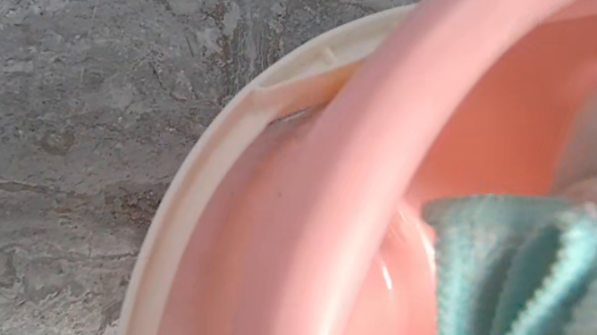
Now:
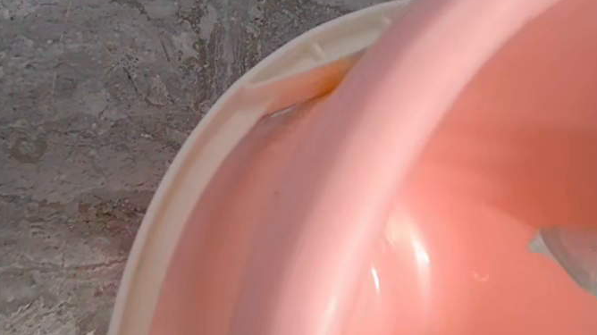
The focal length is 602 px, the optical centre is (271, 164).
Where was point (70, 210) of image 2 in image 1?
[96, 201]
